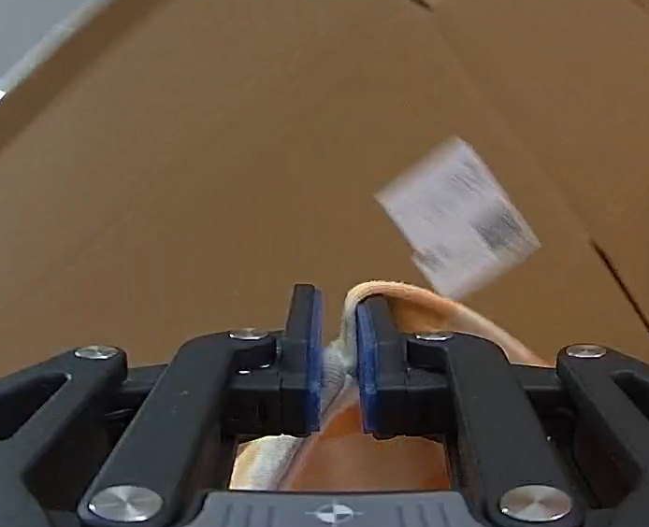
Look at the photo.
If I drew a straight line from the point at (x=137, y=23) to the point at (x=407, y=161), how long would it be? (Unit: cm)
19.5 cm

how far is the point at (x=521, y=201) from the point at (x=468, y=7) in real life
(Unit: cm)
11.9 cm

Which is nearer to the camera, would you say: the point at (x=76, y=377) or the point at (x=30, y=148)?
the point at (x=76, y=377)

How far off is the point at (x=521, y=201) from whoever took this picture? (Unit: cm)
39.7 cm

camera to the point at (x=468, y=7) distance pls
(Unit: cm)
38.1 cm

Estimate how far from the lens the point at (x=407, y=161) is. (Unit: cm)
40.3 cm

